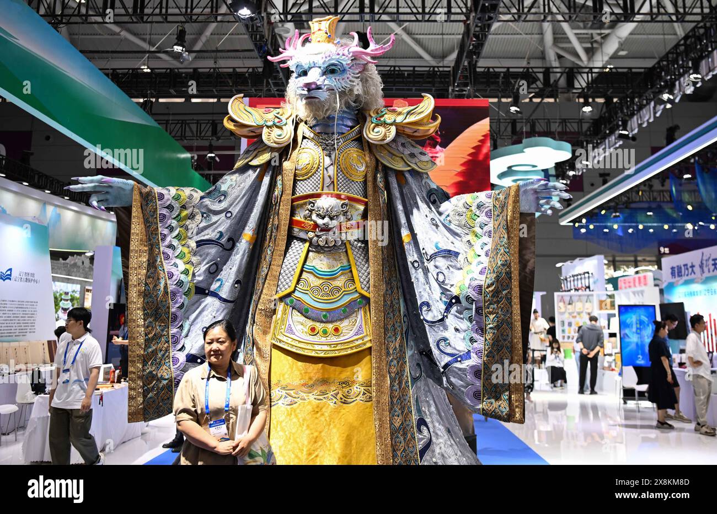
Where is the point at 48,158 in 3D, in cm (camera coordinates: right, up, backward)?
(-840, 268, -1541)

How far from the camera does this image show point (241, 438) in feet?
7.12

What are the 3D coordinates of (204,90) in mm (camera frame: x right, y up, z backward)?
(-3607, 3917, -13359)

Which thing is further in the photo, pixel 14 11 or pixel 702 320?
pixel 702 320

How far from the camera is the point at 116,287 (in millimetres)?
12812

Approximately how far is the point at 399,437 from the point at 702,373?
644 centimetres

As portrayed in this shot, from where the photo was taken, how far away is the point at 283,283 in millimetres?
2902

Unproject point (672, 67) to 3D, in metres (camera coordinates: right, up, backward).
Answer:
(6.67, 4.03, -12.08)

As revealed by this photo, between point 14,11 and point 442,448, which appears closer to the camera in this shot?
point 442,448

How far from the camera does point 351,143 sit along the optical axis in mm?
3182

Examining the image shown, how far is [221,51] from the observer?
41.8ft

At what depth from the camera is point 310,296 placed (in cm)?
285

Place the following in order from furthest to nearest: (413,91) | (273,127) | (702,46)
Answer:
(413,91)
(702,46)
(273,127)

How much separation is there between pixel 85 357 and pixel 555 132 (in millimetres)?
15351

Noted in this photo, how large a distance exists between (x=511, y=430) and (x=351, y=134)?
548 centimetres

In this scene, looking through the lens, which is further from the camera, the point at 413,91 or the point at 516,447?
the point at 413,91

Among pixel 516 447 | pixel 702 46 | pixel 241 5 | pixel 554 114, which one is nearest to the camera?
pixel 516 447

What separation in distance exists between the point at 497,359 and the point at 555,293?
11.4 meters

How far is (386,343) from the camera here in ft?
9.43

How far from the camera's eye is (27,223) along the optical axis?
726cm

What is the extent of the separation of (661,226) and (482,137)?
1553 cm

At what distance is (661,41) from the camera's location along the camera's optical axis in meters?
14.3

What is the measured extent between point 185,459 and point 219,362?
0.38 meters
